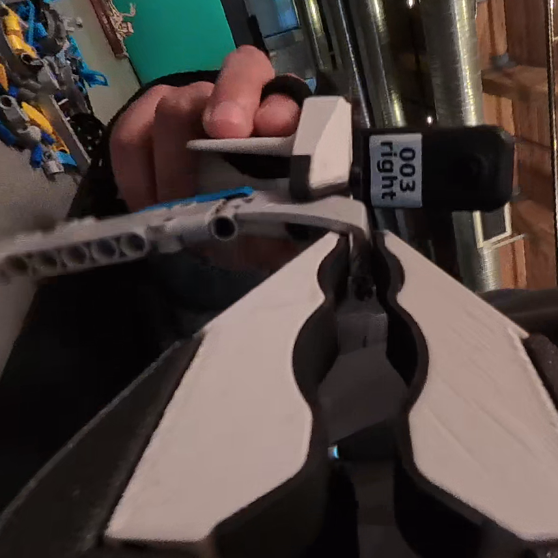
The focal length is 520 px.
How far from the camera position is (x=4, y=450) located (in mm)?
179

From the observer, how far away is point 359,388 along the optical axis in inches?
13.49

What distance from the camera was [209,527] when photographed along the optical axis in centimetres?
6.6

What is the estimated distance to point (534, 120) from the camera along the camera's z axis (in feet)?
13.374

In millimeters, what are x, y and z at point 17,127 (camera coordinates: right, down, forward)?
(-140, -85, 330)

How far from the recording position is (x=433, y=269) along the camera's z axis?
0.360ft

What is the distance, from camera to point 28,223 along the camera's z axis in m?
0.297

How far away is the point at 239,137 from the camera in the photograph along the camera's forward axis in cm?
20.9

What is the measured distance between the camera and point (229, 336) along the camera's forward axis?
98mm

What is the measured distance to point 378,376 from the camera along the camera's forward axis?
34.9cm
